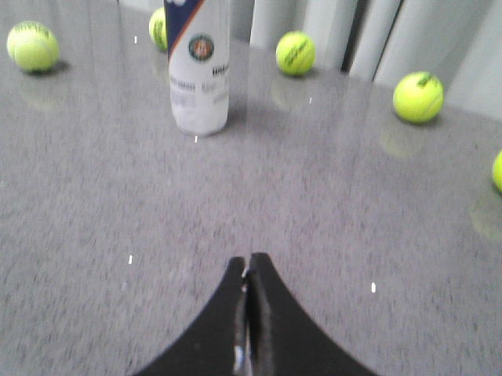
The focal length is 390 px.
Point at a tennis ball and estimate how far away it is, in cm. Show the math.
Pixel: (419, 95)
Endpoints: (418, 72), (418, 122)
Size in pixels = 122 − 72 = 50 px
Real size ≈ 7.1 cm
Depth = focal length × real size ÷ size in pixels = 390 × 7.1 ÷ 50 = 55.4 cm
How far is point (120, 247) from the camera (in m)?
0.345
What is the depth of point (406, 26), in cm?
61.3
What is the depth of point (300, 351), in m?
0.066
